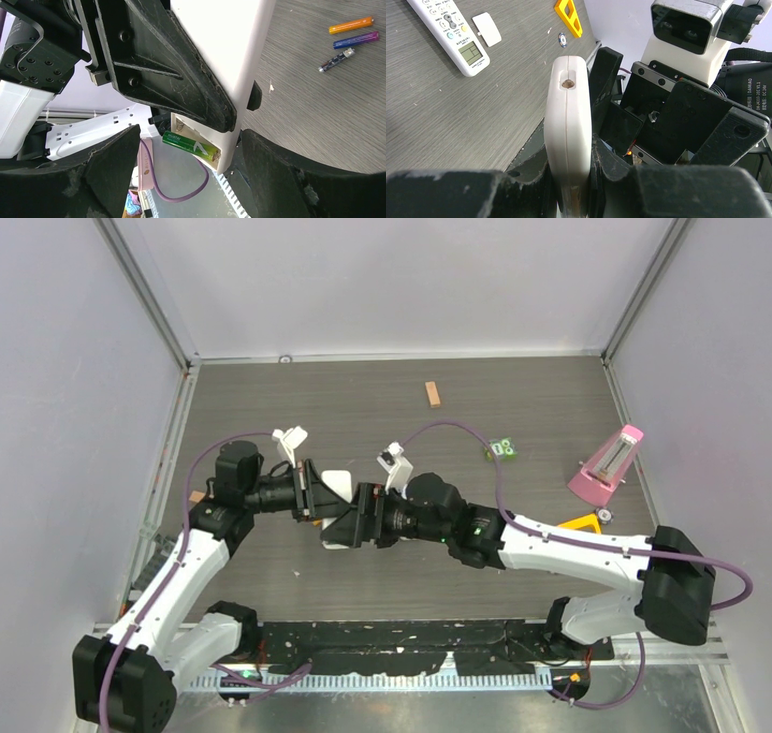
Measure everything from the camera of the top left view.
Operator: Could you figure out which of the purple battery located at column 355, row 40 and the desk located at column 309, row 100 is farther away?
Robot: The desk.
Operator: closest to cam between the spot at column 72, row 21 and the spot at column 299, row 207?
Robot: The spot at column 299, row 207.
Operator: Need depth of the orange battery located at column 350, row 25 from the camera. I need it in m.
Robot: Approx. 0.240 metres.
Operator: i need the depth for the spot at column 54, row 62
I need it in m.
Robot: Approx. 0.190 metres.
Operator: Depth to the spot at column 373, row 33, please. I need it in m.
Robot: Approx. 0.221 metres.
